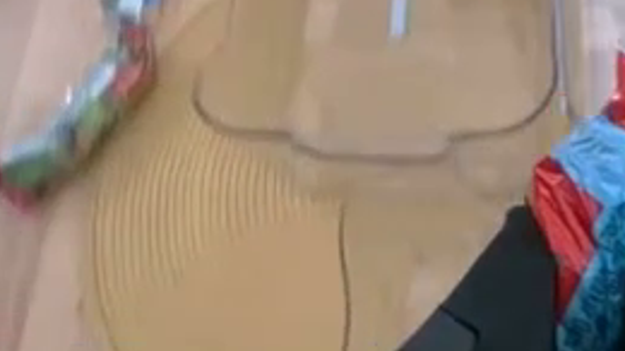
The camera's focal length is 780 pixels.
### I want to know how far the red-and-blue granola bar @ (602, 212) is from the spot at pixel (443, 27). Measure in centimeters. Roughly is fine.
approx 41 centimeters

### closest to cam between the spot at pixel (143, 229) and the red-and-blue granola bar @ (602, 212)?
The red-and-blue granola bar @ (602, 212), it seems.

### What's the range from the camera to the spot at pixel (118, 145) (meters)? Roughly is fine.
The spot at pixel (118, 145) sits about 0.51 meters away.

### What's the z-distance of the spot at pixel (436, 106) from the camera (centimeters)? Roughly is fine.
Depth: 46 centimeters.

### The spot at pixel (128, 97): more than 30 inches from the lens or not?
no

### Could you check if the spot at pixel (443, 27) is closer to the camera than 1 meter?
yes

